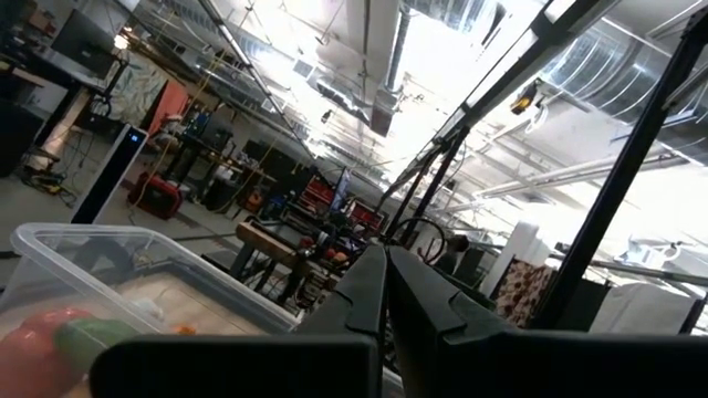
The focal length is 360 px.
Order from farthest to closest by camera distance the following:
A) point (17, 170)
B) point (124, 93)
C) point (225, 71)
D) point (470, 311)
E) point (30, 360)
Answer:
point (225, 71), point (124, 93), point (17, 170), point (30, 360), point (470, 311)

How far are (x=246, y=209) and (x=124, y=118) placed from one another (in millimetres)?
2022

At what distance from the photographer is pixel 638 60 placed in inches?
85.43

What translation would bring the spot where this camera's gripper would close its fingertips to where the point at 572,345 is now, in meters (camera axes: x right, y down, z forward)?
(0.011, -0.005, -0.074)

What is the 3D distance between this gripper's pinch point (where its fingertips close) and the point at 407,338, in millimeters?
31

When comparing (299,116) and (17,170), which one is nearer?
(17,170)

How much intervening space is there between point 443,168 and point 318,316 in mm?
1912

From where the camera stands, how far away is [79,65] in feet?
11.445

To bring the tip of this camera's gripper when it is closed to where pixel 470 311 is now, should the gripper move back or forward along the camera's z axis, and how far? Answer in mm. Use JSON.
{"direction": "back", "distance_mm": 44}

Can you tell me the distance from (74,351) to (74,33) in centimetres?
431.7

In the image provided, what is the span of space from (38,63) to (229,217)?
3.012 meters

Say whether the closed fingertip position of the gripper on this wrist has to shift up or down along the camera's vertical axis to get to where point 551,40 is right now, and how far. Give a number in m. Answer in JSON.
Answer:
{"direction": "up", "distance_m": 0.814}

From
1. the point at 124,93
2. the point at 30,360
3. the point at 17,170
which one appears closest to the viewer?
the point at 30,360

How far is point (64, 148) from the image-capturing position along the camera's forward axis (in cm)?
410.8

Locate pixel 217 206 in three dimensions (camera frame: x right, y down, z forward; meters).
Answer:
(-2.126, 0.061, 5.482)

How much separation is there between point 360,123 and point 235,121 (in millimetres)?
1942

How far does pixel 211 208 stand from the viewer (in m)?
5.474

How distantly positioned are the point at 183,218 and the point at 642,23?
185.72 inches

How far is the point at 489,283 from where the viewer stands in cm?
448.7

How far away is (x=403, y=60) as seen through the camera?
3744 mm

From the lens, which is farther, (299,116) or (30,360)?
(299,116)

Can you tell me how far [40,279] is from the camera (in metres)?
0.264

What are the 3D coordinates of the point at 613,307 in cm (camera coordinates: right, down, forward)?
(192.1, 79.0, 264.9)

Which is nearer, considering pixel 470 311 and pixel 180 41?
pixel 470 311

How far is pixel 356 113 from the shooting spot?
16.819 feet

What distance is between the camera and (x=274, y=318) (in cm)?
75.3

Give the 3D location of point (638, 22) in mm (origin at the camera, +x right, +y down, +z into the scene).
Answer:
(1658, -1054, 2080)
